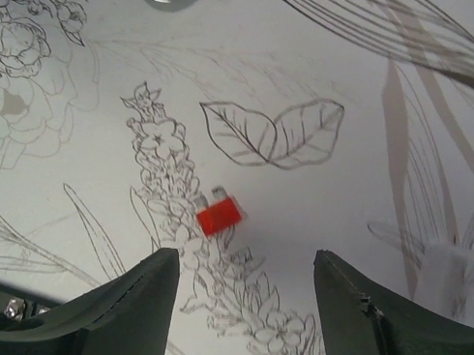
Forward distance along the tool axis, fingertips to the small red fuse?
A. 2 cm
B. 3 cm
B
